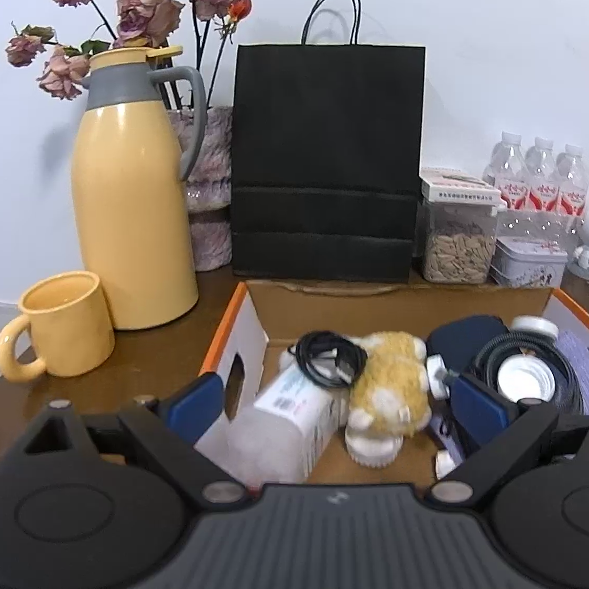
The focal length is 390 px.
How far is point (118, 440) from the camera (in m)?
0.082
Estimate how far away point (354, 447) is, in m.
0.250
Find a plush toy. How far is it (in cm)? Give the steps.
Pixel: (389, 398)
Opposite edges: (349, 395), (428, 404)
Size in pixels = sqrt((428 - 349)^2 + (404 - 395)^2) = 80 px
Actual size: about 5.3 cm
Depth = focal length * actual size / size in pixels = 390 * 5.3 / 80 = 25.8 cm
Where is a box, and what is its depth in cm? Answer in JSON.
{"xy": [520, 261], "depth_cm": 51.2}
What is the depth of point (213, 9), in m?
0.347
